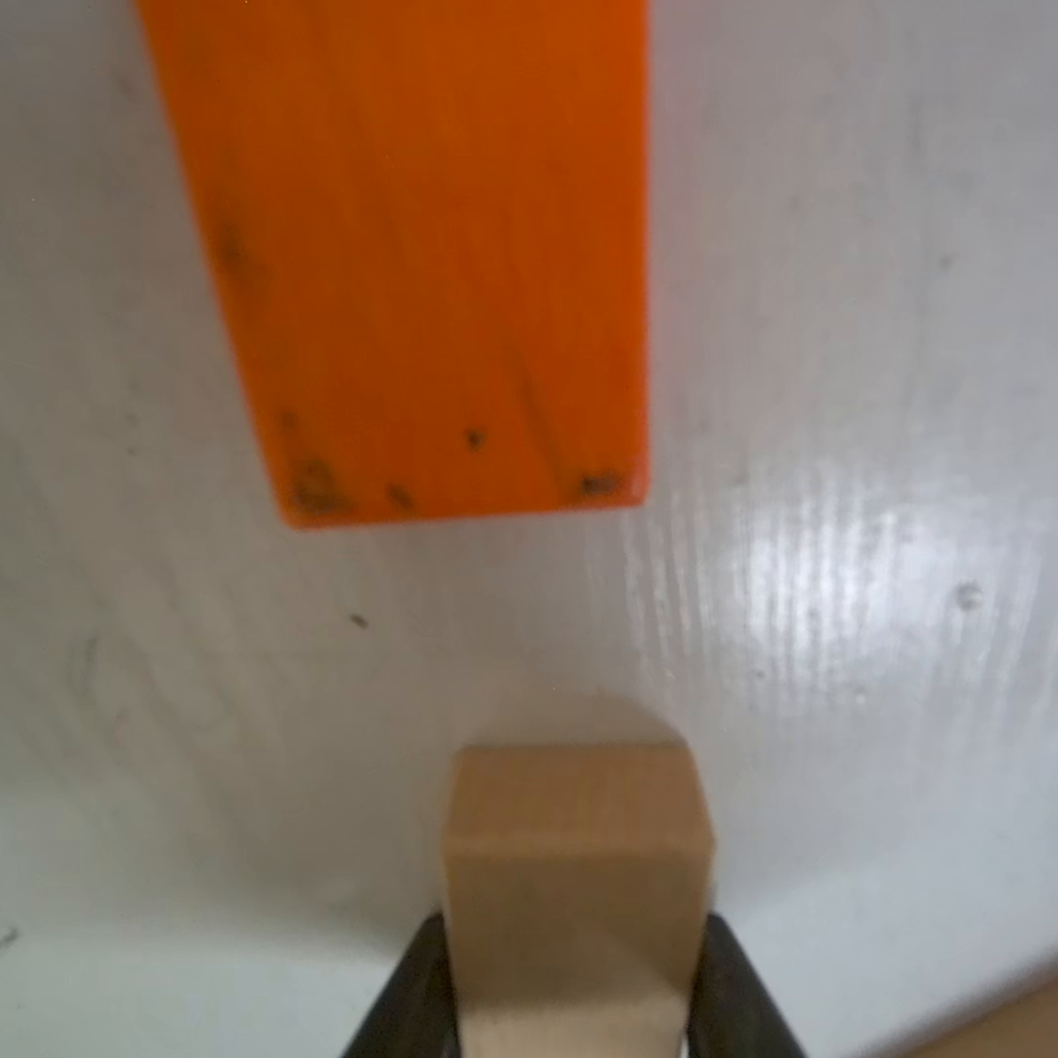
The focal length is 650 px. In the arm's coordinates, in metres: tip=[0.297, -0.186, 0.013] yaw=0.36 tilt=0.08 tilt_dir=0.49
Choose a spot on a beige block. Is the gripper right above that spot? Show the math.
Beige block: at (572, 857)
Where the gripper would land: (572, 948)
Error right in the picture ≈ -0.001 m
Error up in the picture ≈ 0.031 m
Picture right, in the arm's axes = (cos(yaw), sin(yaw)) = (cos(0.36), sin(0.36)) = (0.936, 0.352)
Picture up, in the arm's axes = (-sin(yaw), cos(yaw)) = (-0.352, 0.936)
Move = error right · picture right + error up · picture up = -0.001 · (0.936, 0.352) + 0.031 · (-0.352, 0.936) = (-0.012, 0.029) m
New position = tip + move = (0.297, -0.186) + (-0.012, 0.029) = (0.285, -0.157) m
Length of the move = √((-0.012)² + 0.029²) = 0.031 m
Lined up (within 0.02 m)? 0.031 ≥ 0.02, so no
